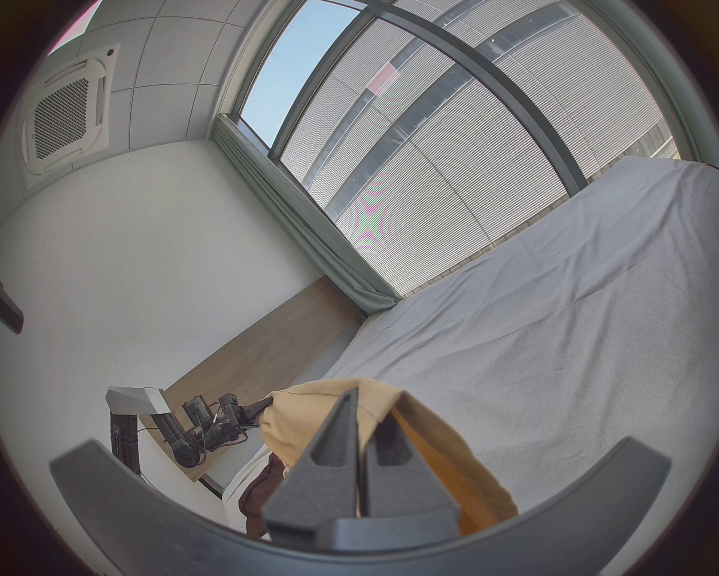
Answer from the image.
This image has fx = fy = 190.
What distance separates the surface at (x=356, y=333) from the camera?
About 133.2 centimeters
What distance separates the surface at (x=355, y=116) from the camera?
About 102.7 centimeters
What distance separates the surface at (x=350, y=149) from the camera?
About 115.2 centimeters
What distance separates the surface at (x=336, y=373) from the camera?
About 93.7 centimeters
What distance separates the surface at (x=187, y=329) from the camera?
About 79.9 centimeters
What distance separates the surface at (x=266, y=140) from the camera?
About 145.3 centimeters
